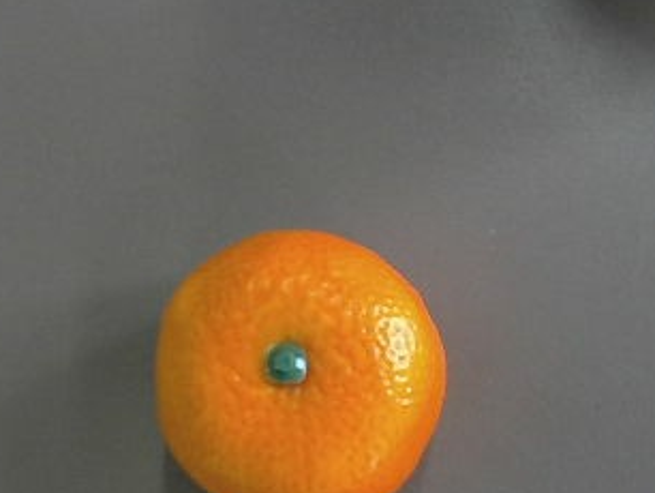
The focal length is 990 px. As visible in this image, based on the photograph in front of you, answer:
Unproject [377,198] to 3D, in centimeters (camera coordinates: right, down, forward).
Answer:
(1.4, -1.4, 28.2)

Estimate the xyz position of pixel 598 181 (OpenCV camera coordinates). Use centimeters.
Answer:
(7.6, -1.8, 27.5)

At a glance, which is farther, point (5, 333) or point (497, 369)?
point (5, 333)

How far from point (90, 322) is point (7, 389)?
30 mm

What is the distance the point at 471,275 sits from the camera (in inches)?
10.81

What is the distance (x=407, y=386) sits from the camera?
222mm

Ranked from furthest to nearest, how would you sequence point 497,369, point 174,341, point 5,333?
point 5,333 > point 497,369 > point 174,341

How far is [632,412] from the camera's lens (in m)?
0.262

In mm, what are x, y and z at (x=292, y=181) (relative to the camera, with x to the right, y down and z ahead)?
(-10, -19, 287)

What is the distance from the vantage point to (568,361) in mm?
266

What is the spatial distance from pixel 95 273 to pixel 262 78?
2.97 inches

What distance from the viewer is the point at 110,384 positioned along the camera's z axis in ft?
0.926

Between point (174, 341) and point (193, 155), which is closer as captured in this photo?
point (174, 341)

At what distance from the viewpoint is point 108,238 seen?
11.46 inches

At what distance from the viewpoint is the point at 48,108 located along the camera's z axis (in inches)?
11.89

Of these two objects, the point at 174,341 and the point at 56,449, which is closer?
the point at 174,341

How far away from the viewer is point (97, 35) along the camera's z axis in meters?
0.305

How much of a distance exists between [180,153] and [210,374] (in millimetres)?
93

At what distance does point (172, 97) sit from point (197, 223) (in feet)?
0.131

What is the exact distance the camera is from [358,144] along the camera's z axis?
0.286 metres

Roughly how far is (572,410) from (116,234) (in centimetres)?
13.9

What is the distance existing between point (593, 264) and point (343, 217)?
71 millimetres

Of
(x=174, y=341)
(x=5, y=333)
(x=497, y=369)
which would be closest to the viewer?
(x=174, y=341)
